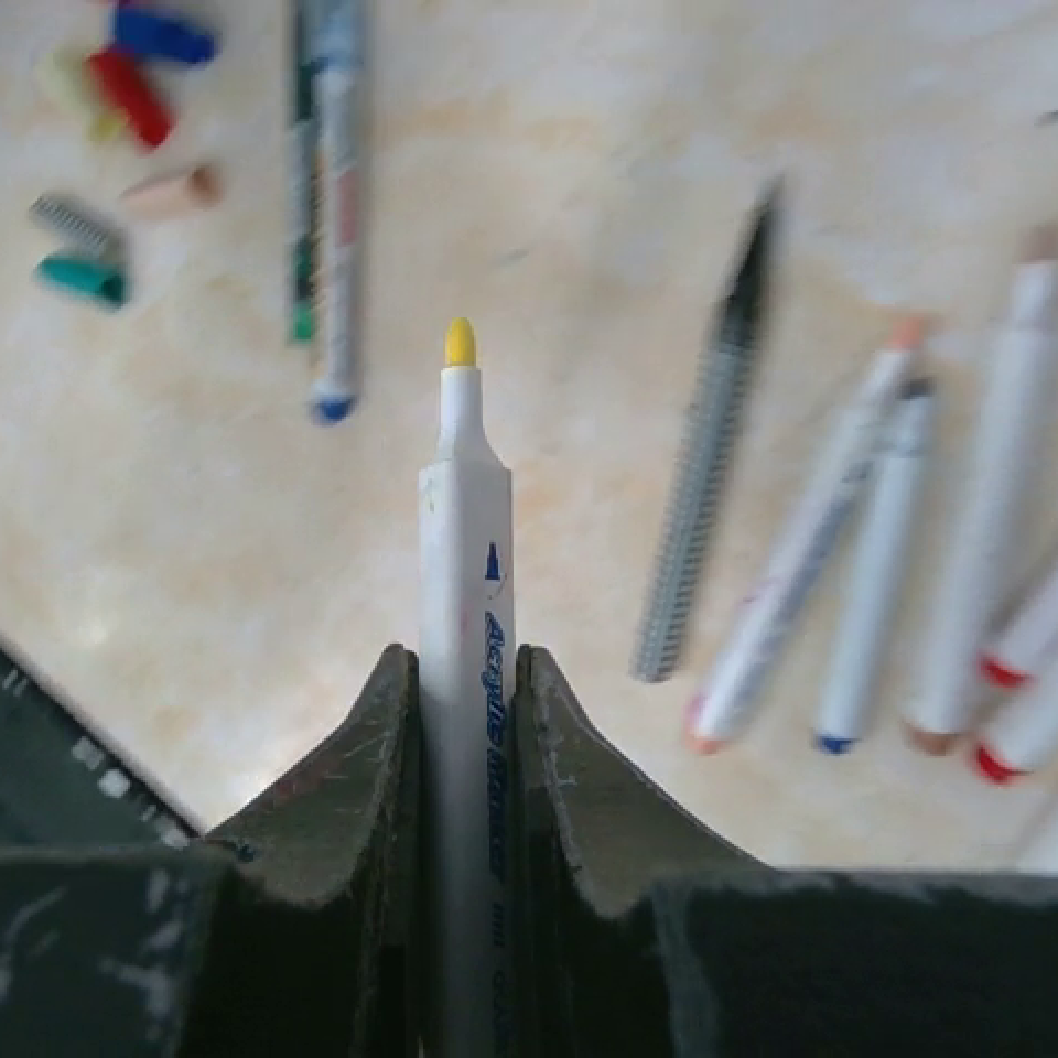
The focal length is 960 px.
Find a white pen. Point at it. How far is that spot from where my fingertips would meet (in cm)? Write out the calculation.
Where the fingertips would meet: pixel (479, 667), depth ~ 14.9 cm
White pen: pixel (898, 483), depth ~ 20.5 cm
Forward = object depth - fingertip depth = 20.5 - 14.9 = 5.6 cm
Right of the fingertips ~ 8.9 cm
Down from the fingertips ~ -3.2 cm
Total distance = sqrt(forward**2 + right**2 + down**2) = sqrt(5.6**2 + 8.9**2 + (-3.2)**2) = 11.0 cm
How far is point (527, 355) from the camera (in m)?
0.248
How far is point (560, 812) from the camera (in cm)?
8.3
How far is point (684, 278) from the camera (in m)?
0.225
